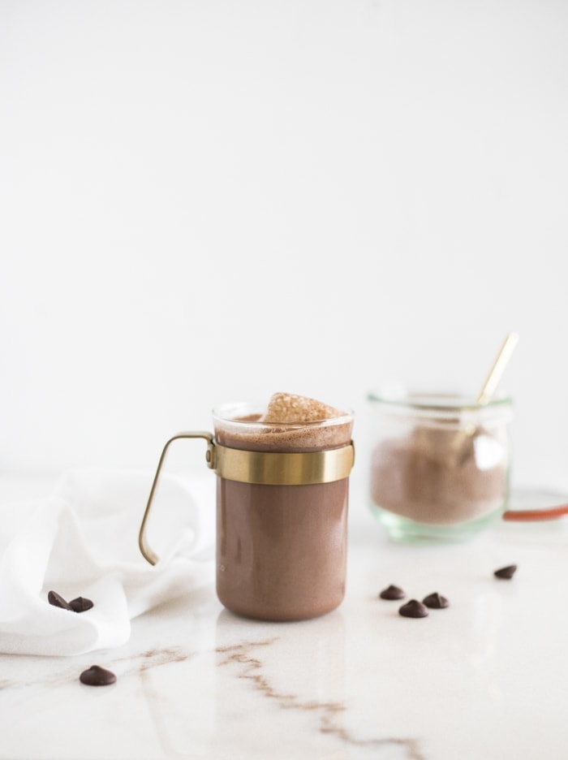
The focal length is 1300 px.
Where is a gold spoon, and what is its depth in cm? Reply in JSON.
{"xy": [487, 390], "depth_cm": 80.0}
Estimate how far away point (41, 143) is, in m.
0.887
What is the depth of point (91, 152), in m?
0.888
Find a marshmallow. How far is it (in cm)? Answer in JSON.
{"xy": [297, 409], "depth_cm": 65.0}
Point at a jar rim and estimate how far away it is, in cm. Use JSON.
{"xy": [436, 401], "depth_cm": 82.6}
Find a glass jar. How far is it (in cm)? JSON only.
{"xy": [437, 464], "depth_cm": 76.8}
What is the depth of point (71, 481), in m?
0.734
